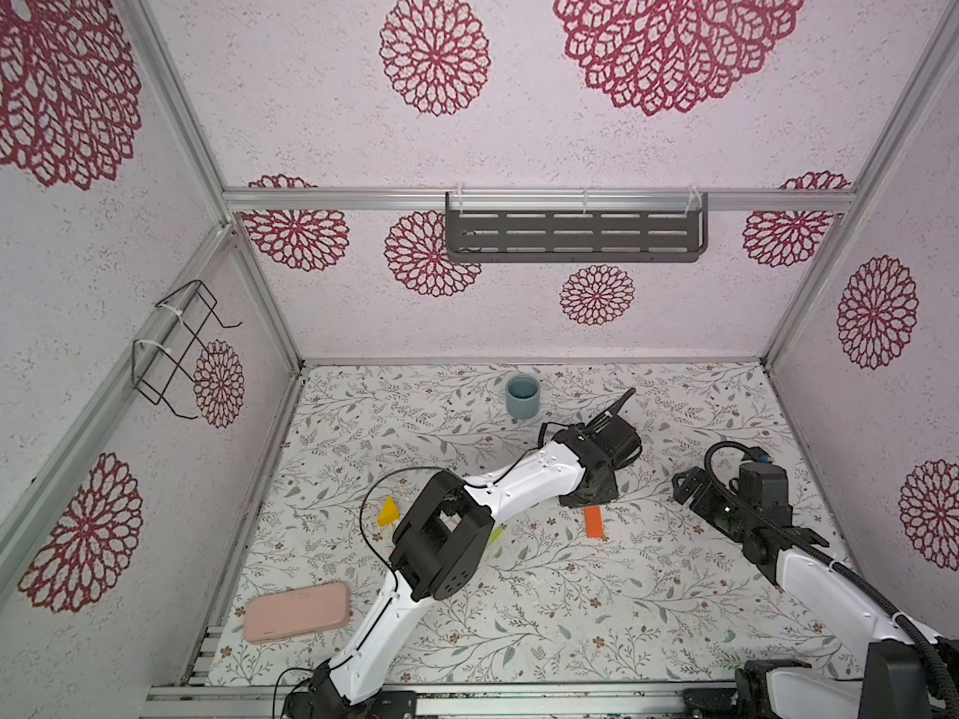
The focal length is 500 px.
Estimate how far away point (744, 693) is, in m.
0.68
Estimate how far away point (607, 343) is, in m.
1.26
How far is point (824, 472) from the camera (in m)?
1.09
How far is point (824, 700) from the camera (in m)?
0.55
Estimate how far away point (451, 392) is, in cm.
117.8
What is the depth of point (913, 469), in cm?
85.3
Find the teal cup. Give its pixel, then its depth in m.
(522, 394), 1.111 m
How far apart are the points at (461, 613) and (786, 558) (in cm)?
51.6
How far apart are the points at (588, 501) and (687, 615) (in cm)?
26.5
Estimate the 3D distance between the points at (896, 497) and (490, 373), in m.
0.84
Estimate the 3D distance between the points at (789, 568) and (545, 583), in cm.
41.5
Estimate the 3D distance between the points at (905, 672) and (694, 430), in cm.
72.1
